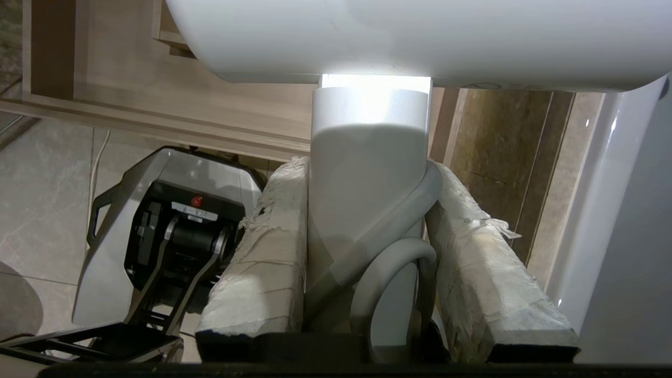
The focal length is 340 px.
- Work out whether the spot at (41, 273) or the spot at (49, 93) is the more distant one.
- The spot at (41, 273)
- Find the distance between the spot at (179, 134) and the camera.
- 67.9 centimeters
- what is distance of the spot at (620, 323) to the camera
- 60.3 centimeters
- Report the depth value at the spot at (220, 116).
- 88.4 centimeters
- How much distance separates the camera from the spot at (26, 167)?
- 115.0 centimeters
